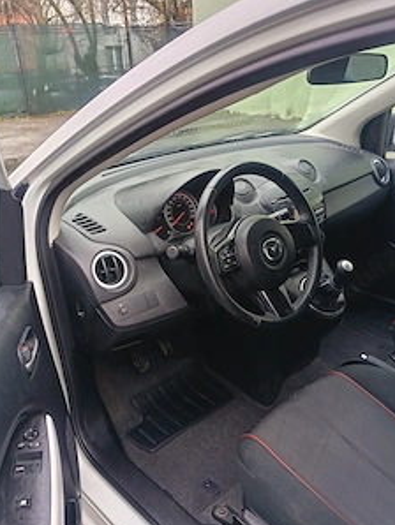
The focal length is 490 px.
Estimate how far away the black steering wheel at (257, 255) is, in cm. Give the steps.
Edge pixels: (256, 162), (256, 328)
Physical span ~ 38.4 cm
Span in the image = 328 - 162 = 166 px
Depth = focal length * physical span / span in the image = 490 * 38.4 / 166 = 113.3 cm
